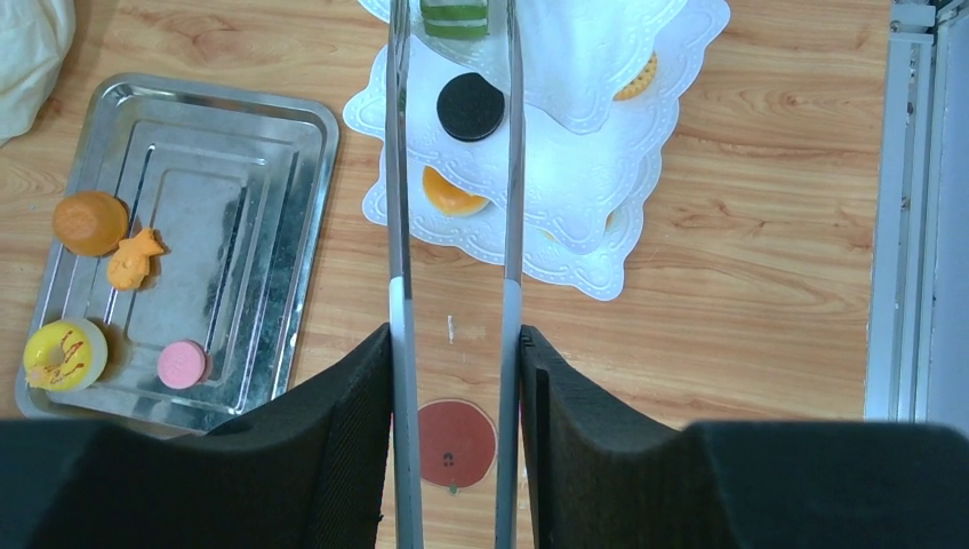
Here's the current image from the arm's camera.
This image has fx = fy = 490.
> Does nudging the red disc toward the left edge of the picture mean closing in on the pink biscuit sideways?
yes
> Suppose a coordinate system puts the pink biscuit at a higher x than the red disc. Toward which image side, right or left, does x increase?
left
